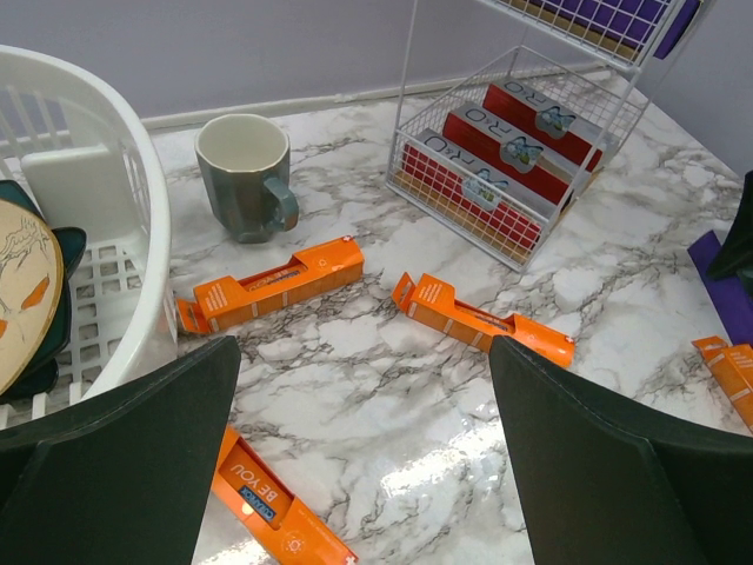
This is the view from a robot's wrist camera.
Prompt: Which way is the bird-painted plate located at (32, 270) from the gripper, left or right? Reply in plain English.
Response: Left, I think.

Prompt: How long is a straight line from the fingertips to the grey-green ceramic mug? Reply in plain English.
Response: I'd put it at 35.4 cm.

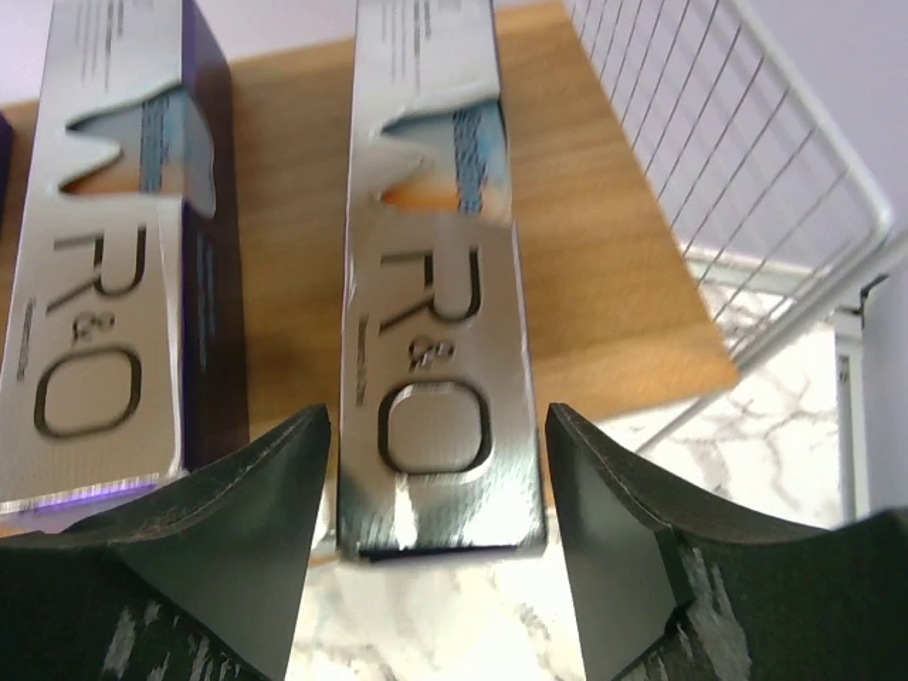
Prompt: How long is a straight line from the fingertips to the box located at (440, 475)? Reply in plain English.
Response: I'd put it at 2.8 cm.

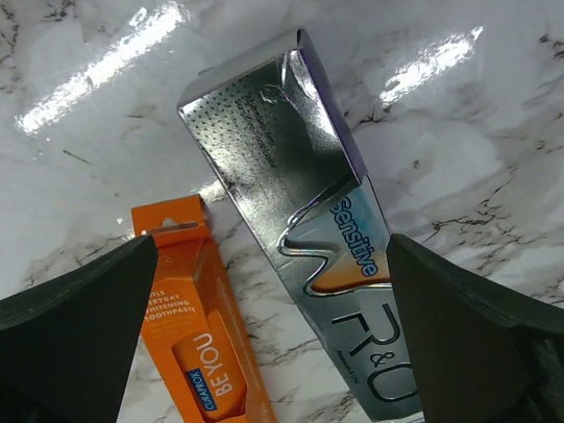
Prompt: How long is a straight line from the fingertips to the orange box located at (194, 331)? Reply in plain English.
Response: I'd put it at 8.1 cm.

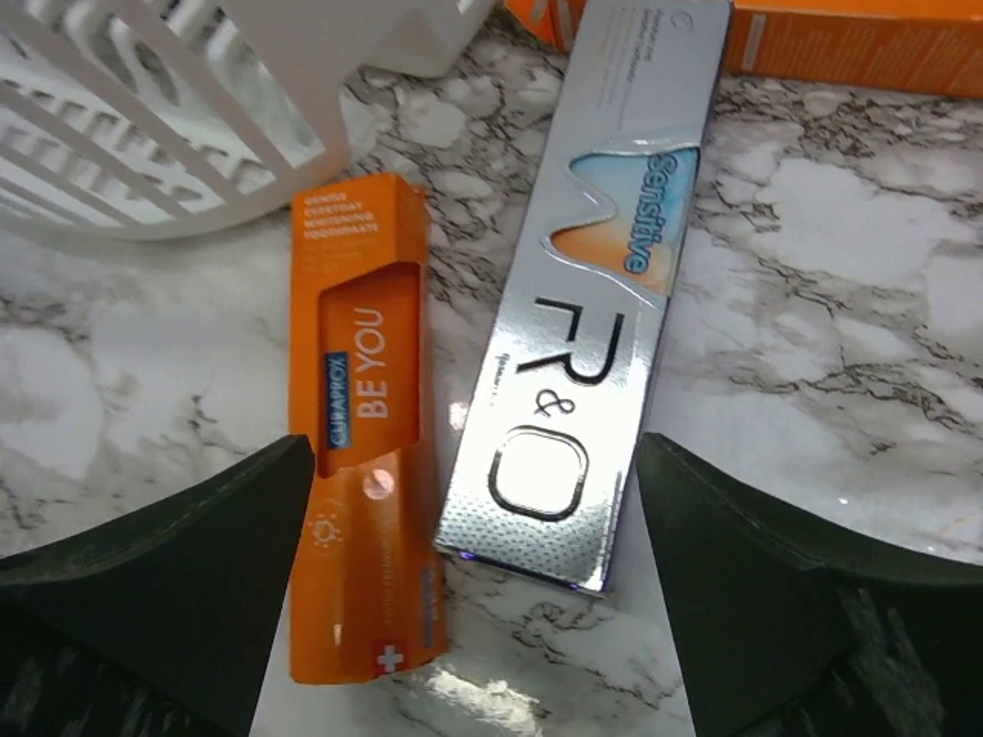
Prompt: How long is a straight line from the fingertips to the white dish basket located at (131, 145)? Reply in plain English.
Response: I'd put it at 23.7 cm.

